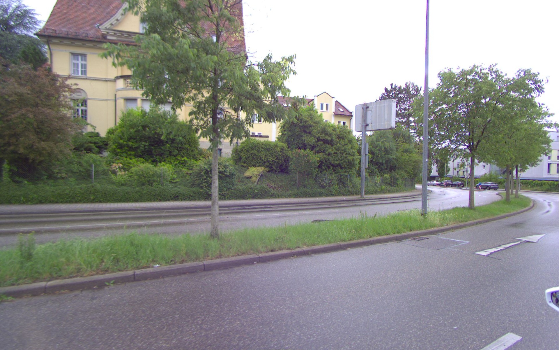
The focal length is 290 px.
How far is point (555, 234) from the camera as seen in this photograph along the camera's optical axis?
325 inches

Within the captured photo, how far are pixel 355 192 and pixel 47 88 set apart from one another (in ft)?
68.2

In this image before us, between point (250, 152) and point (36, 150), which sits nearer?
point (36, 150)

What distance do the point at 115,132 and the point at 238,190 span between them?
299 inches

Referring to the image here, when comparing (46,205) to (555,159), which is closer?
(46,205)

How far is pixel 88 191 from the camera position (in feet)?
42.7

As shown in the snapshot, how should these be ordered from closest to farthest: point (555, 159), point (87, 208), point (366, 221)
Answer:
1. point (366, 221)
2. point (87, 208)
3. point (555, 159)

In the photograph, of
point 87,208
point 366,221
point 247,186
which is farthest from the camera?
point 247,186

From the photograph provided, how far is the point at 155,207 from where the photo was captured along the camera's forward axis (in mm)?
12551

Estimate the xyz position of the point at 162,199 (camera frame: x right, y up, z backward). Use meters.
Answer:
(-5.99, -1.09, -14.37)

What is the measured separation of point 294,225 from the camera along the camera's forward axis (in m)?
7.11

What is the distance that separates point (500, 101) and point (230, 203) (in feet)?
40.6

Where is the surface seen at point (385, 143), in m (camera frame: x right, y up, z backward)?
(11.45, 3.53, -31.62)

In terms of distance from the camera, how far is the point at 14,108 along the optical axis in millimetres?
11578

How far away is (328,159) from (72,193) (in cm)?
1660

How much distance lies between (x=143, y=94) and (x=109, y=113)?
19.3 meters

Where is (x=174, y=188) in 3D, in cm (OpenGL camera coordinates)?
(-560, -56, -1504)

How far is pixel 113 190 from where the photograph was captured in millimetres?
13519

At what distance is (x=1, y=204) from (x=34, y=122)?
347 cm

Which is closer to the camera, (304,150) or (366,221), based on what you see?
(366,221)

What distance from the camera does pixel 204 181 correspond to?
1585cm

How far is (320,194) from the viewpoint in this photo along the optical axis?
21124 mm

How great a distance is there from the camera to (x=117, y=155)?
16291 mm
